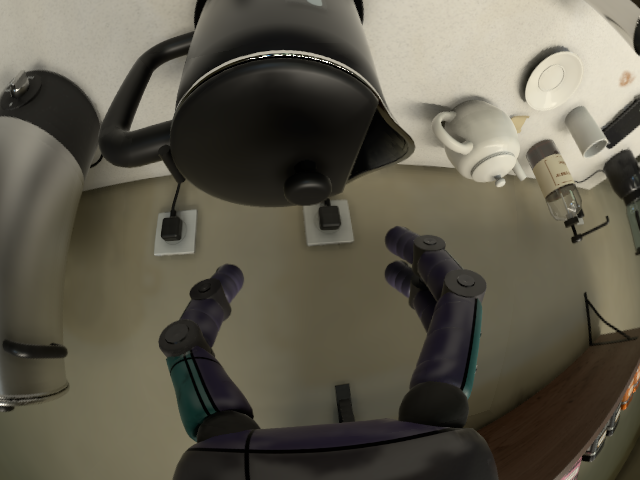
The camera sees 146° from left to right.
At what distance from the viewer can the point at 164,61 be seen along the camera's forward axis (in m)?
0.163

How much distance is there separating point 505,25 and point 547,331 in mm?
675

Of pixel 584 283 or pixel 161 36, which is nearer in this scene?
pixel 161 36

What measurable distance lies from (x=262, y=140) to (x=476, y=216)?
559 mm

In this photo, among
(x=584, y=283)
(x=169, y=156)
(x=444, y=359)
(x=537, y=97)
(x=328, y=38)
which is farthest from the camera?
(x=584, y=283)

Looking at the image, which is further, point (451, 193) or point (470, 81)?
point (451, 193)

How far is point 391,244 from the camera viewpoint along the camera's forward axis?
86 millimetres

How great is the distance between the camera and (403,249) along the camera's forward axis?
8.1 centimetres

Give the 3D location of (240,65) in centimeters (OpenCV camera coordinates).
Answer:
(-2.9, -6.4, 7.3)

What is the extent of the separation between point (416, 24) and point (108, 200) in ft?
2.097

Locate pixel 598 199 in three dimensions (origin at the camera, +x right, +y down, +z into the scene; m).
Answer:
(1.424, -0.207, 0.696)

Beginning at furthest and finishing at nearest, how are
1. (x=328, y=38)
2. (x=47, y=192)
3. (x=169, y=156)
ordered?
(x=47, y=192), (x=169, y=156), (x=328, y=38)

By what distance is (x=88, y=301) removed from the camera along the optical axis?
0.336 m

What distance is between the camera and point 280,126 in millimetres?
98

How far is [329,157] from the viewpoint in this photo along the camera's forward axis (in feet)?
0.409

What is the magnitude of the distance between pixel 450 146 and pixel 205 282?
0.353 meters

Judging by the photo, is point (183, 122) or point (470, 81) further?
point (470, 81)

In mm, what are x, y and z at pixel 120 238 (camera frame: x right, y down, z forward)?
(-395, -3, 388)

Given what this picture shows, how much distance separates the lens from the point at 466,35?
0.700ft

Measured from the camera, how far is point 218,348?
0.355 metres

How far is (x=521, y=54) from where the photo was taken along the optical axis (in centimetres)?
21.8

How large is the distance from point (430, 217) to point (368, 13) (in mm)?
394

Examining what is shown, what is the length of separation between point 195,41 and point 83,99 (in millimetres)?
291
